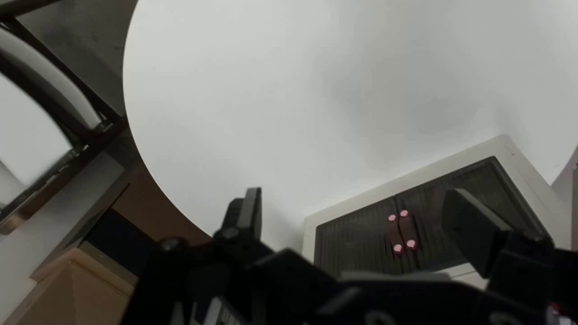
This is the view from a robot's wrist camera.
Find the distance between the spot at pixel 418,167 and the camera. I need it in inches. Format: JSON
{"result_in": 27.8}
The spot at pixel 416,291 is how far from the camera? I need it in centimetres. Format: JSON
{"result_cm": 9.2}
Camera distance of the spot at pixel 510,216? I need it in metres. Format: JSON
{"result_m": 0.512}
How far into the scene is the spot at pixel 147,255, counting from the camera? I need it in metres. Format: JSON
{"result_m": 1.253}
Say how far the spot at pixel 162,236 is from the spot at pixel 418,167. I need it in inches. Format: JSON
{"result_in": 41.2}
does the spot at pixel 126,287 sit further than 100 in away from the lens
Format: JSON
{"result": false}
